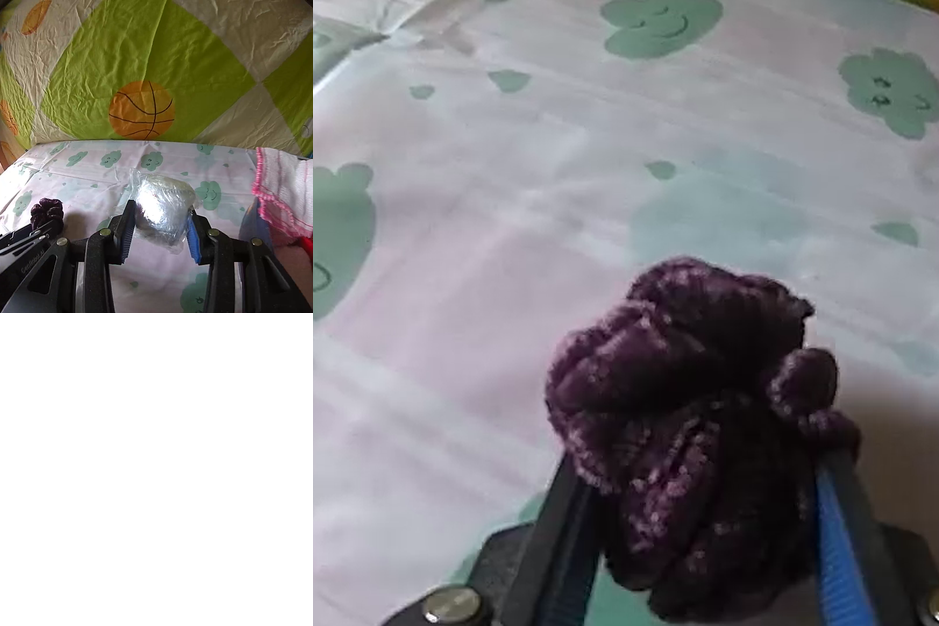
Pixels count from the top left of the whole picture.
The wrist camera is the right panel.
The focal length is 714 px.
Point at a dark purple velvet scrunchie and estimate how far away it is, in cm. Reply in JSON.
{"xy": [696, 418], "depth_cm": 10.8}
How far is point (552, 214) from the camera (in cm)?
18.7
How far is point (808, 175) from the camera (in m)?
0.217
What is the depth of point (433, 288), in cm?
16.4
